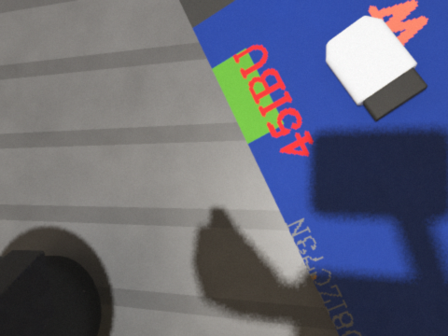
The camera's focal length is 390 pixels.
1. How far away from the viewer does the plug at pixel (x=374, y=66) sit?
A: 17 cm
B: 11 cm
A
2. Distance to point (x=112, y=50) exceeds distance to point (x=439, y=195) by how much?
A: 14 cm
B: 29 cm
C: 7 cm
C
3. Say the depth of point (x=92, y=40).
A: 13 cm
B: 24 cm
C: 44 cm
B
